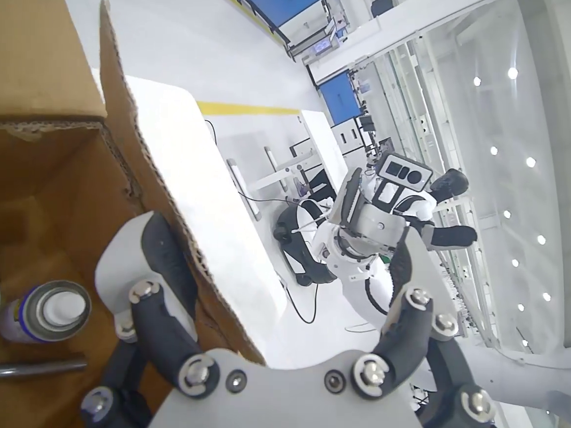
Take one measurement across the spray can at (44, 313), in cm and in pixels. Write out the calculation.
True span: about 4.2 cm
Edge pixels: (41, 284), (47, 342)
Span in the image = sqrt((47 - 41)^2 + (342 - 284)^2) = 58 px
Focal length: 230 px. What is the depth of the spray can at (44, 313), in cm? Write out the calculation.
Depth = focal length * true span / span in the image = 230 * 4.2 / 58 = 16.7 cm
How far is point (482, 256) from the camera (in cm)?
571.1
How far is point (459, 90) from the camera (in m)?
5.107
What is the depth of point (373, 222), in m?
0.270
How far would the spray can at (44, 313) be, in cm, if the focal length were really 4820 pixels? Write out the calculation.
Depth = focal length * true span / span in the image = 4820 * 4.2 / 58 = 349.0 cm
